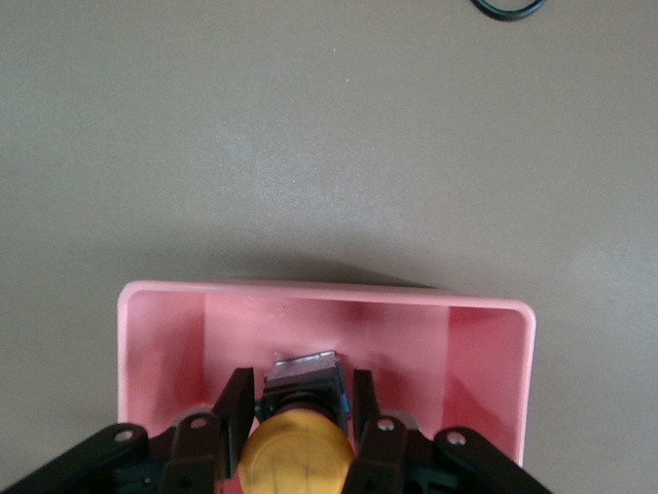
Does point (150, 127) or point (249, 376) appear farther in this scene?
point (150, 127)

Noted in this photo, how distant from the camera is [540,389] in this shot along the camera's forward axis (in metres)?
0.211

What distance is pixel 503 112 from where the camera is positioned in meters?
0.203

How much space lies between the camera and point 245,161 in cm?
20.3

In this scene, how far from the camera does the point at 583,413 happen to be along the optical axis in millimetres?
212

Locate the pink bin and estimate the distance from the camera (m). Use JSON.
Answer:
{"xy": [495, 340], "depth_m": 0.161}

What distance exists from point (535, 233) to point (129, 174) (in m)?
0.212

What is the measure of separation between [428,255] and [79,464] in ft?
0.540

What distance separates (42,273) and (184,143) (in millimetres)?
101

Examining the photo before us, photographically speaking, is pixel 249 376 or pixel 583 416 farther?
pixel 583 416

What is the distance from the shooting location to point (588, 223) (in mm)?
206

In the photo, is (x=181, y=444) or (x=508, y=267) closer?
(x=181, y=444)

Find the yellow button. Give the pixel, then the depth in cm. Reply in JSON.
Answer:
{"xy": [293, 459], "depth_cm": 12.6}

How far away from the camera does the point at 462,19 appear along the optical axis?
20.0 centimetres

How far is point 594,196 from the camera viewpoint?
20.6 cm

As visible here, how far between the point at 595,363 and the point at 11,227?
1.035ft

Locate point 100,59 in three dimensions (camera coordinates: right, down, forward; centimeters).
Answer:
(-11.7, -9.6, 20.0)

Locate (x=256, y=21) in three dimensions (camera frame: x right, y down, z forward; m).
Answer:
(-0.038, -0.115, 0.199)

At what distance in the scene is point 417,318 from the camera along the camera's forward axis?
0.676ft
